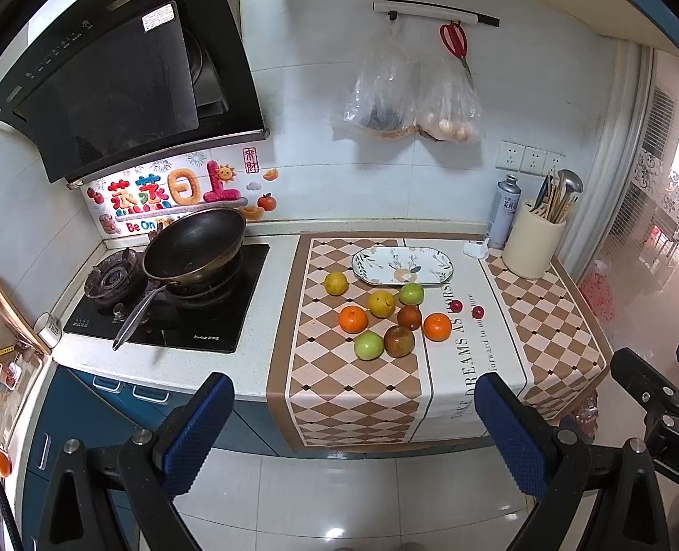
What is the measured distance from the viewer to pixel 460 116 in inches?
23.36

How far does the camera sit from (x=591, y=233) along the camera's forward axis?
28.09 inches

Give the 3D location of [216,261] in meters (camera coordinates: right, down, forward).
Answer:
(-0.283, -0.034, 0.631)

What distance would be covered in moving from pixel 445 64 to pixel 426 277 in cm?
56.4

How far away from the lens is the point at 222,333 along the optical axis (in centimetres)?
64.8

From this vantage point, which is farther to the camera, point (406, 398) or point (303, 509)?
point (303, 509)

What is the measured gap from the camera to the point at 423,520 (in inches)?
32.93

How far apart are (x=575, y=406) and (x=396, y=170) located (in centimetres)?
93.6

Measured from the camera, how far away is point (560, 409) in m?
0.623

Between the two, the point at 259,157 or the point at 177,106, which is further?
the point at 259,157

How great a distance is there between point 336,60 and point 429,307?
0.673 metres

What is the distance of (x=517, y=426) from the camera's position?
6.9 cm

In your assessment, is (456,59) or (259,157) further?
(259,157)

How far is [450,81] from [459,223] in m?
0.487

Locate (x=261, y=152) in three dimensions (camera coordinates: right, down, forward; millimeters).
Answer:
(-227, -359, 777)

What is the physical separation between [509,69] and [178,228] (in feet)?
3.467

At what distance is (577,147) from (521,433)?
105.5 cm

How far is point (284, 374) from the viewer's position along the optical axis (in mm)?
570

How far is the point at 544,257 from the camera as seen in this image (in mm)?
689

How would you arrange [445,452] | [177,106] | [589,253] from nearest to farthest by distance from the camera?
[177,106] < [589,253] < [445,452]

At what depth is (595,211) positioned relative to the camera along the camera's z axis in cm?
65.9

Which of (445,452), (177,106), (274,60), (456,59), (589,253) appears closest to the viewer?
(177,106)

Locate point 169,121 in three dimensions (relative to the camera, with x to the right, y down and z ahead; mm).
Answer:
(-372, -339, 495)
